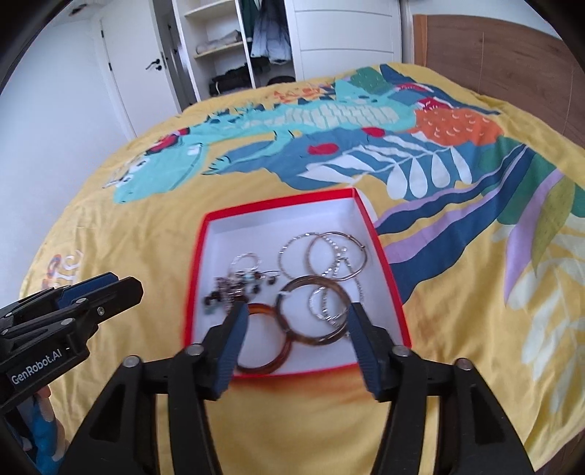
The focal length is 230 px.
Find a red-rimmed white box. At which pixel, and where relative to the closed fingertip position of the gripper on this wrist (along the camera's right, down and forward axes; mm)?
(376, 285), offset (81, 1, 94)

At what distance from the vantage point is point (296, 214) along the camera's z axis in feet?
0.98

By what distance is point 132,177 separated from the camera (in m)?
0.52

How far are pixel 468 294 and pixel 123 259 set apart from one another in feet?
1.67

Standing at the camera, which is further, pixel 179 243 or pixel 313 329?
pixel 179 243

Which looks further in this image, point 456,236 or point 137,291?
point 456,236

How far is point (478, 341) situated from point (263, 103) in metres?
0.91

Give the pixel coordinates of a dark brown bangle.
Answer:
(293, 329)

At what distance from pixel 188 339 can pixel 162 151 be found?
65.8 cm

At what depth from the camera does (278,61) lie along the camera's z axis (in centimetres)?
106.6

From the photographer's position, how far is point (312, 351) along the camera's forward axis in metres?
0.20

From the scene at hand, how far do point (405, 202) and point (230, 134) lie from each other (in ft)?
1.61

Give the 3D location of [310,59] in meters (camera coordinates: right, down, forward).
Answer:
(0.078, -1.183, 1.028)

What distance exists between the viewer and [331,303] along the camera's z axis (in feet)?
0.74

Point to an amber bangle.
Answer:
[260,370]

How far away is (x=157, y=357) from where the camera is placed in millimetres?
201

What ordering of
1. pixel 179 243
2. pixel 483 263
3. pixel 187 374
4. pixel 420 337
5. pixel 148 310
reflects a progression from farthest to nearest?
pixel 179 243 → pixel 148 310 → pixel 483 263 → pixel 420 337 → pixel 187 374

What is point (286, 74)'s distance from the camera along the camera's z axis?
1.47 meters

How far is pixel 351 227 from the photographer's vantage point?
279 millimetres

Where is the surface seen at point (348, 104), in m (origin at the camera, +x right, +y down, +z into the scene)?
(0.162, -0.458, 0.595)
